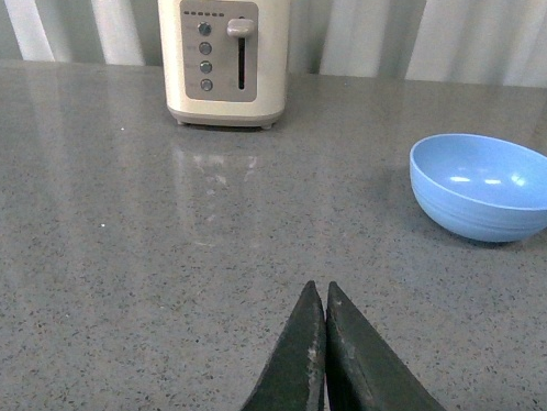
[INFO] the spot at (28,346) ↔ the spot at (280,256) distance (cm): 18
[INFO] shallower of the spot at (533,303) and the spot at (458,384): spot at (458,384)
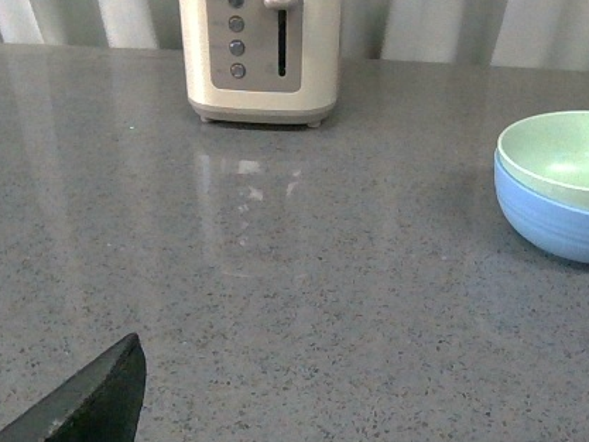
[INFO] the spot at (28,122) ↔ the spot at (185,293) distance (cm): 35
[INFO] shallower of the spot at (113,315) and the spot at (28,122): spot at (113,315)
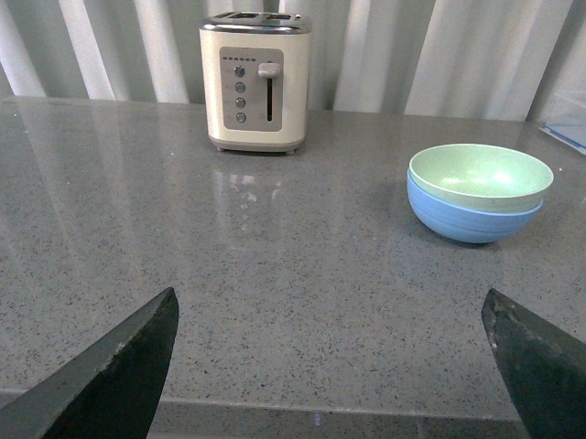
[INFO] the spot at (273,340) ↔ the spot at (105,142) distance (cm): 50
[INFO] shallower of the spot at (50,188) and the spot at (196,106): spot at (50,188)
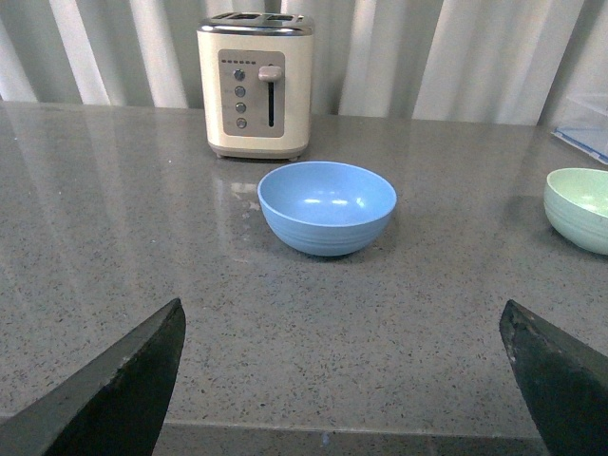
[INFO] the spot at (599,237) ↔ the spot at (332,221) distance (cm): 26
[INFO] shallower of the spot at (541,169) and the spot at (568,290): spot at (568,290)
